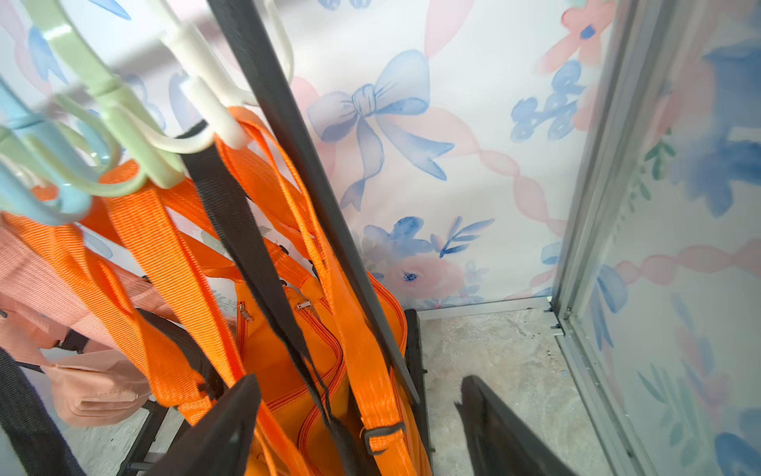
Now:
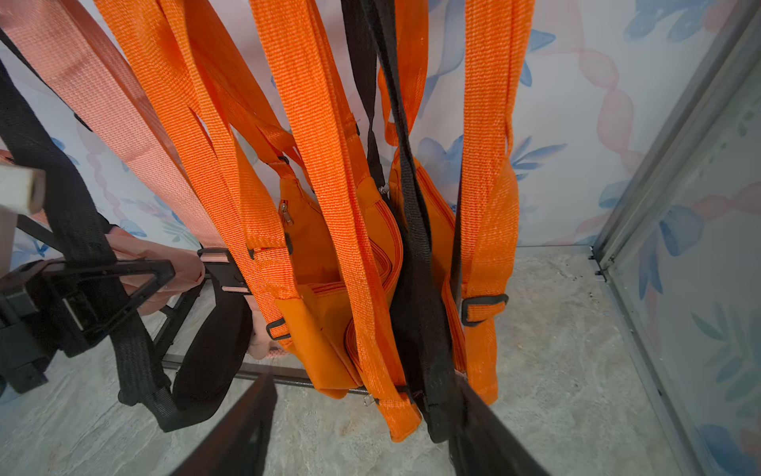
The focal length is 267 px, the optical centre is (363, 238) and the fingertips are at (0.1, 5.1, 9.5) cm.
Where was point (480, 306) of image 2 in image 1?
[379, 437]
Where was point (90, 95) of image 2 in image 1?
[32, 284]
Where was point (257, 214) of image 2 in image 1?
[166, 381]
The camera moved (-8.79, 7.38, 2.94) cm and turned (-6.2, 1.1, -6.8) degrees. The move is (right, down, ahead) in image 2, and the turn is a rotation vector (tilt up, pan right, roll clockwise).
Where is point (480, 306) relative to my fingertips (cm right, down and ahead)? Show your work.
Same point in image 1: (379, 437)
Lens distortion: small
Corrected for the turn = (379, 437) rotated by (6.2, -1.1, 6.8) degrees = (353, 395)
Parallax in x = 353 − 480 = -127 px
Pixels from centre = 353 − 363 = -10 px
Depth = (focal length × move right − pixels from centre × move ahead) / parallax = (267 × (-8.79) − (-10) × 2.94) / (-127) = (-2346.93 − (-29.4)) / (-127) = -2317.53 / (-127) = 18.2 cm
Right of the camera ≈ 8.0 cm
Down from the camera ≈ 4.3 cm
Offset = (right, down, depth) − fingertips = (8.0, 4.3, 18.2) − (0.1, 5.1, 9.5) = (7.9, -0.8, 8.7) cm
Would closing now pinch that exact spot? no
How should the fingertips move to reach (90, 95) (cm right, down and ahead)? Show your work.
Same point in image 1: (32, 284)
Lens distortion: small, but non-square pixels can throw off triangulation
Estimated depth ≈ 18.7 cm
Right of the camera ≈ -19.2 cm
Down from the camera ≈ -9.4 cm
Offset = (right, down, depth) − fingertips = (-19.2, -9.4, 18.7) − (0.1, 5.1, 9.5) = (-19.3, -14.5, 9.2) cm
Would closing now pinch that exact spot? no
